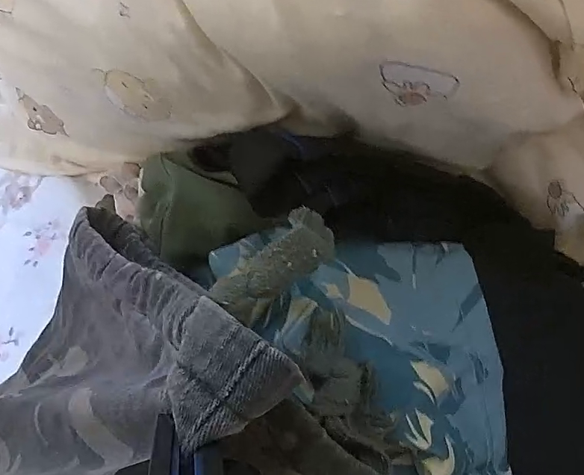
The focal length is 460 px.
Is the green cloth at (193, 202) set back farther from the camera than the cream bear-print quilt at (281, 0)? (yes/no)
Yes

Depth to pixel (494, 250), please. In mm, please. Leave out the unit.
216

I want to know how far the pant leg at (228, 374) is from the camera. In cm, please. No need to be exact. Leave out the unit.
11

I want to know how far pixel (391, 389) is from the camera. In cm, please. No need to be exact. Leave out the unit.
18

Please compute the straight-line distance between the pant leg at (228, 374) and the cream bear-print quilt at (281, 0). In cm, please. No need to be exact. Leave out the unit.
13

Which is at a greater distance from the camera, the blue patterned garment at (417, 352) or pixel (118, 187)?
pixel (118, 187)

